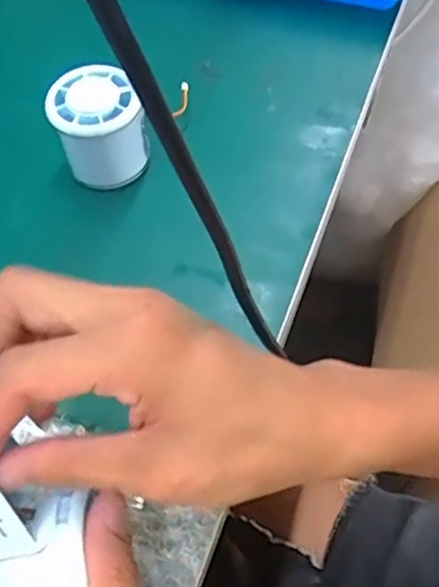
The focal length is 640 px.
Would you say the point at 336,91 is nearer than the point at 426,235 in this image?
Yes

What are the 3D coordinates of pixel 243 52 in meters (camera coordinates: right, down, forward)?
(0.018, -0.184, 0.481)

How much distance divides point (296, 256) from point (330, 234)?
51.8 centimetres

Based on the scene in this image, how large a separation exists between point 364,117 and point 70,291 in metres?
0.397

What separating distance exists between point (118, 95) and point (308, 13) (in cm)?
21.3

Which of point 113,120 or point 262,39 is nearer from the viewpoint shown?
point 113,120

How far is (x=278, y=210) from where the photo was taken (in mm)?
412

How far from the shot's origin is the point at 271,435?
0.781ft

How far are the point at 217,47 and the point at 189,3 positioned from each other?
0.046 metres

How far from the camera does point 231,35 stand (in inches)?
19.07

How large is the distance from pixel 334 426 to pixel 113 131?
221 millimetres

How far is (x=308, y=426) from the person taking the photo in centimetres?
24.4

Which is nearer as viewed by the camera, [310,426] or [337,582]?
[310,426]

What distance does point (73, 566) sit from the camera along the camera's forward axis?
0.847 ft

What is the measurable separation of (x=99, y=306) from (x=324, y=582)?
0.364 meters

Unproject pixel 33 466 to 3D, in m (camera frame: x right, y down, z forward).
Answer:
(-0.067, 0.062, 0.237)

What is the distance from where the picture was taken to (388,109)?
76.1cm

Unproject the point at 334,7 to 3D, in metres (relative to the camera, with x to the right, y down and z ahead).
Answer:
(0.093, -0.231, 0.505)

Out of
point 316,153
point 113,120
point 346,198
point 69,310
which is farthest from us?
point 346,198

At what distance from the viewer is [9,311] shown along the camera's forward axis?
9.50 inches

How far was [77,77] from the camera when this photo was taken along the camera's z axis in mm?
392

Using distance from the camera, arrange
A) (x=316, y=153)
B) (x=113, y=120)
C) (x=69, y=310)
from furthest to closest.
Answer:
(x=316, y=153) → (x=113, y=120) → (x=69, y=310)

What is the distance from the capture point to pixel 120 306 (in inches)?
9.38
